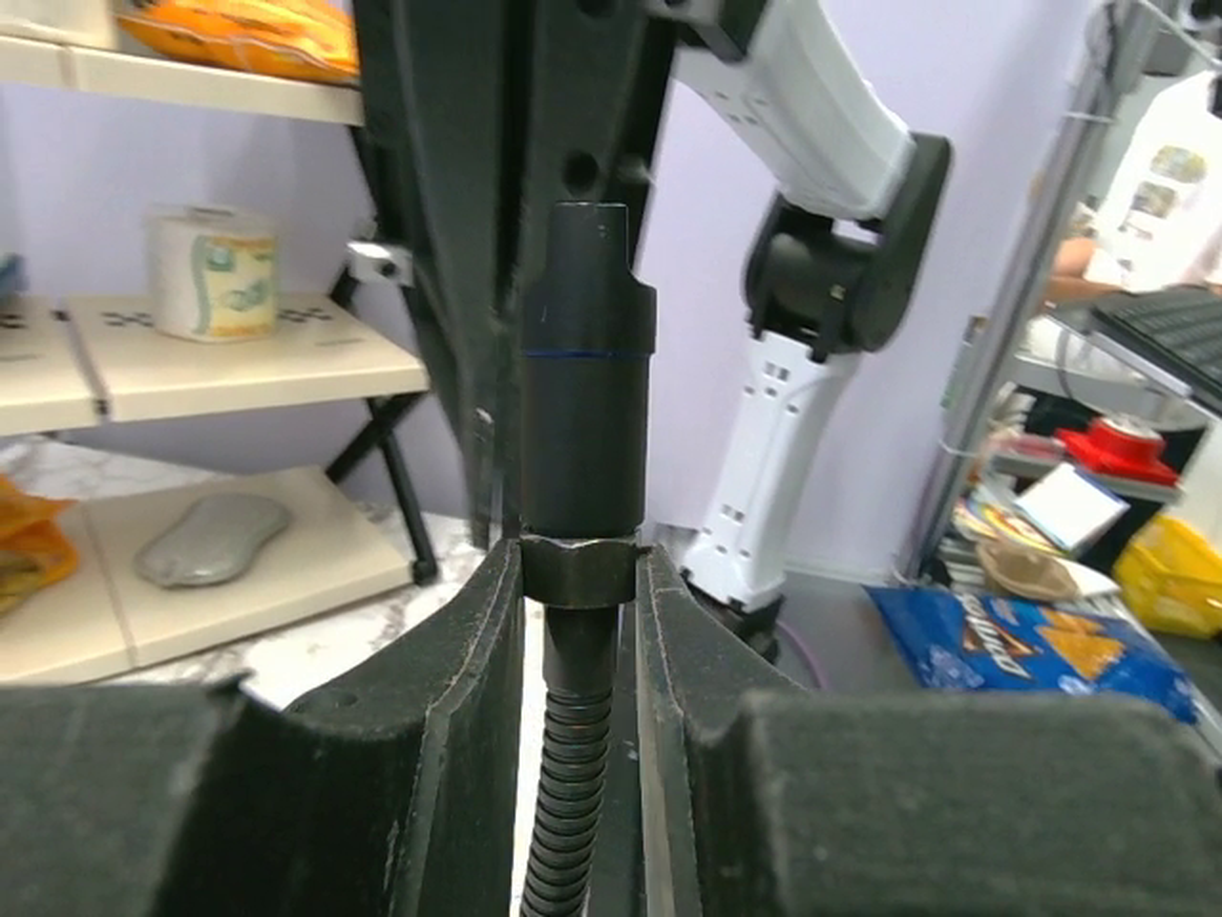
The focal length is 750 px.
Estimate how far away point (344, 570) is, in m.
0.692
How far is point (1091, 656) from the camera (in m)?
0.748
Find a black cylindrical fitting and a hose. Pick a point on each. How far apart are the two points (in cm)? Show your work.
Black cylindrical fitting: at (587, 409), depth ≈ 12.8 cm
Hose: at (568, 767), depth ≈ 14.5 cm
Gap in the image plane ≈ 6.8 cm
Depth gap = 14.5 - 12.8 = 1.7 cm
Straight-line distance = √(gap in the image plane² + depth gap²) = √(6.8² + 1.7²) = 7.0 cm
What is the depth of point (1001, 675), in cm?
70.2
